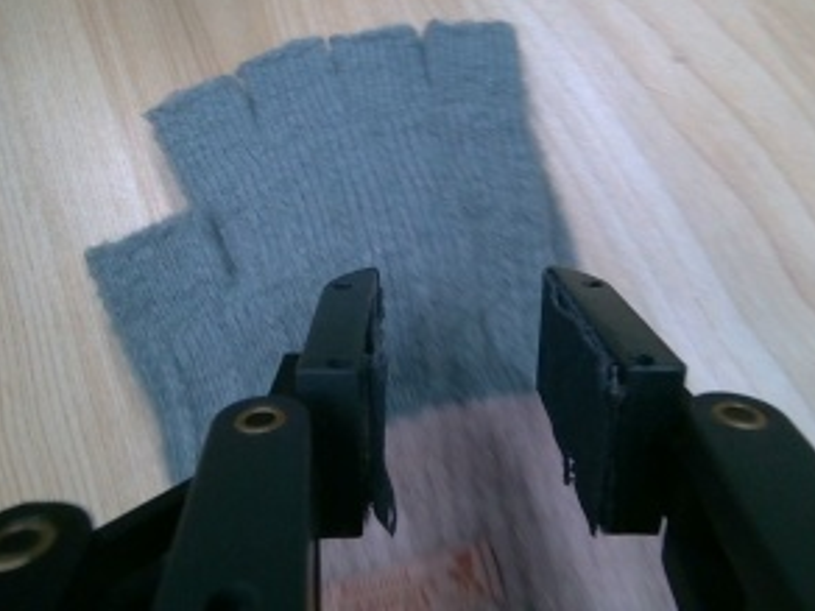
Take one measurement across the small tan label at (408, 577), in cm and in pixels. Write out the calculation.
Physical size: about 3.4 cm
Endpoints: (347, 577), (498, 577)
Size in pixels = 498 - 347 = 151 px
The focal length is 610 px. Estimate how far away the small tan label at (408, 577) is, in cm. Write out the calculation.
Distance = focal length * physical size / size in pixels = 610 * 3.4 / 151 = 13.7 cm
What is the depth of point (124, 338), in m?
0.15
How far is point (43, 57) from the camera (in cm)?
17.8
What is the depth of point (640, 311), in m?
0.15
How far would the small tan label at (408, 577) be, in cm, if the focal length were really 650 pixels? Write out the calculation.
Distance = focal length * physical size / size in pixels = 650 * 3.4 / 151 = 14.6 cm
